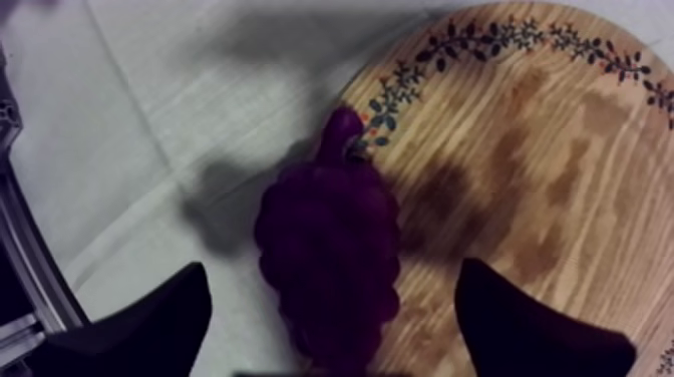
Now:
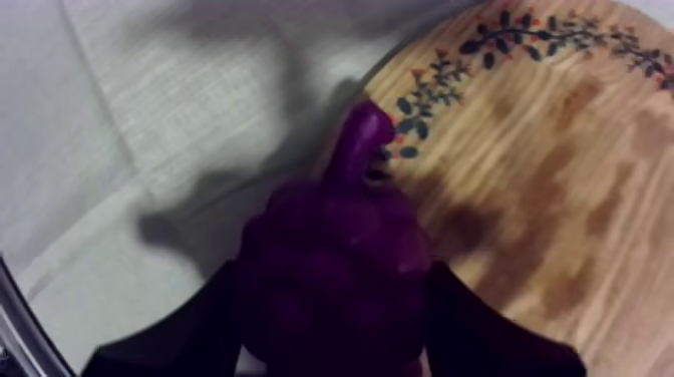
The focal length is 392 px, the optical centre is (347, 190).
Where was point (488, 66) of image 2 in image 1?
[441, 69]
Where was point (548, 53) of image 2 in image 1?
[492, 54]
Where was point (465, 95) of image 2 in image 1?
[424, 94]
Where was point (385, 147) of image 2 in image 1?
[361, 138]
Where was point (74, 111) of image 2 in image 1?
[119, 126]
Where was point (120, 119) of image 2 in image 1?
[158, 131]
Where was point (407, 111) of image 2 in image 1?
[378, 110]
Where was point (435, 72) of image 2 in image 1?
[398, 78]
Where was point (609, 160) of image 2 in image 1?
[561, 138]
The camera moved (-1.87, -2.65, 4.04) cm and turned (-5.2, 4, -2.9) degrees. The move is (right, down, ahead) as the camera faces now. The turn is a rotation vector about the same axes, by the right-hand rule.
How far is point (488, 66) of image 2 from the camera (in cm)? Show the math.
In image 1: (441, 69)
Lens distortion: too large to triangulate
Estimated depth: about 14.7 cm
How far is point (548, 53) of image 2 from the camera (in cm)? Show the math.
In image 1: (492, 54)
Lens distortion: too large to triangulate
Estimated depth: about 14.6 cm
